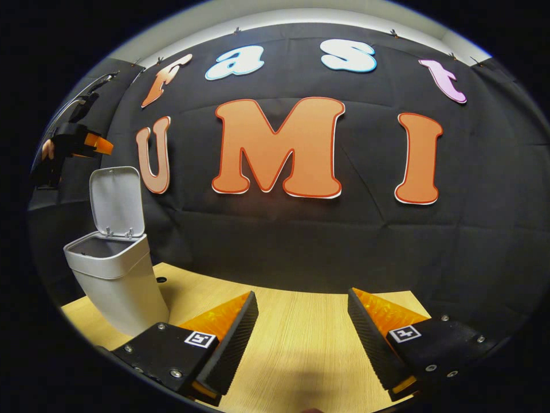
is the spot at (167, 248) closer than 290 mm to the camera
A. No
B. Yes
A
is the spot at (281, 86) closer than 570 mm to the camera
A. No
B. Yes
B
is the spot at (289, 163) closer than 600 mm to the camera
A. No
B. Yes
B
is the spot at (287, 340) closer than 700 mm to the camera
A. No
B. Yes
B
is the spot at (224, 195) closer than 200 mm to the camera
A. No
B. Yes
A
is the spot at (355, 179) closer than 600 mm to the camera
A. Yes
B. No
A
